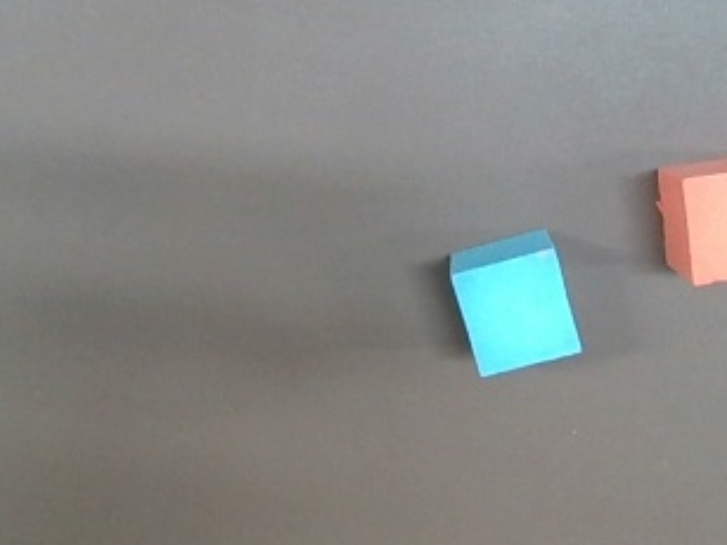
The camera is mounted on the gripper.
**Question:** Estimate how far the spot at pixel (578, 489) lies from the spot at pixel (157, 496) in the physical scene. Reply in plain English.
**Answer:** Between the spot at pixel (157, 496) and the spot at pixel (578, 489), the distance is 10.6 inches.

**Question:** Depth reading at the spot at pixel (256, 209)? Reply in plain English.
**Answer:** From the lens, the spot at pixel (256, 209) is about 21.8 inches away.

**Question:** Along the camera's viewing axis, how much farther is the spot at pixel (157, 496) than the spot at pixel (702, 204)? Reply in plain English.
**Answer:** Depth-wise, the spot at pixel (157, 496) exceeds the spot at pixel (702, 204) by 5.4 inches.

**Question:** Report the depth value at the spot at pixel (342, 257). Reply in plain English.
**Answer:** The spot at pixel (342, 257) lies at roughly 21.8 inches from the camera.

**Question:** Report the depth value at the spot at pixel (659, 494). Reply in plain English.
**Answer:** Looking through the camera, the spot at pixel (659, 494) is about 22.3 inches away.

